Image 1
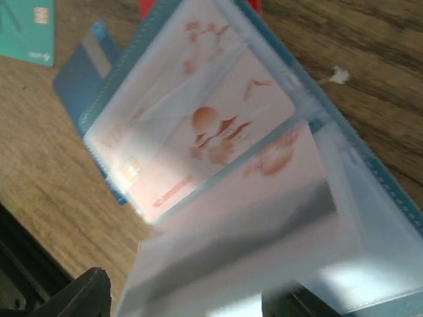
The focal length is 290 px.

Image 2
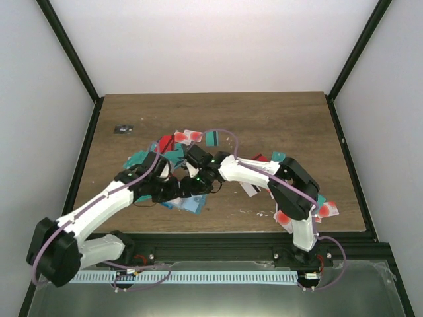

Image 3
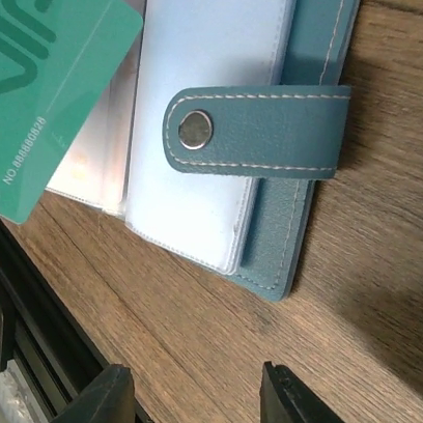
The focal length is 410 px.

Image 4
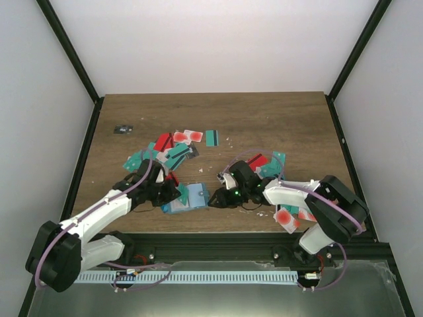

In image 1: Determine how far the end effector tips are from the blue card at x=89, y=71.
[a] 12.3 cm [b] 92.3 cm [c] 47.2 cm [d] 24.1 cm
a
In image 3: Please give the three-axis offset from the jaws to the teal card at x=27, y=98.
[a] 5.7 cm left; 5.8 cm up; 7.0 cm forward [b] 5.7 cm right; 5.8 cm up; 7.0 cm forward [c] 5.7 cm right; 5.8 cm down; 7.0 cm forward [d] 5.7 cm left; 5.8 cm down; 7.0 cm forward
a
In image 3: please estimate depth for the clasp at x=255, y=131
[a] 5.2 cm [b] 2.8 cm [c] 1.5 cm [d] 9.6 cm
d
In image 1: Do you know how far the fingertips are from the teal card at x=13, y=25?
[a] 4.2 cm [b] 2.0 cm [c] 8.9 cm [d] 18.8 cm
d
